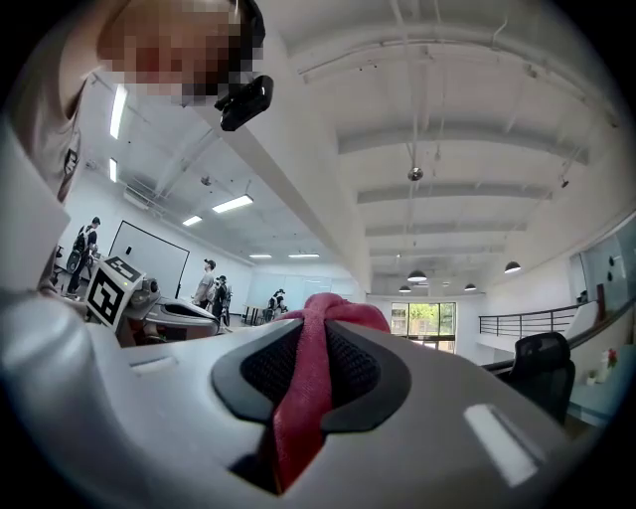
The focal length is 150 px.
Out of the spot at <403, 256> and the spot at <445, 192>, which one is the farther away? The spot at <403, 256>
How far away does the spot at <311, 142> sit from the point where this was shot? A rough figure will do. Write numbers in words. Five feet
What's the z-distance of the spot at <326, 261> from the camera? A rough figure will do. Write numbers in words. Nineteen feet
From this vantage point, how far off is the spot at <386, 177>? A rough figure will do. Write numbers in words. Nine feet
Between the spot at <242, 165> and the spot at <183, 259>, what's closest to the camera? The spot at <183, 259>
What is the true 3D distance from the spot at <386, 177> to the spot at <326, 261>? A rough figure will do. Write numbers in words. Thirteen feet
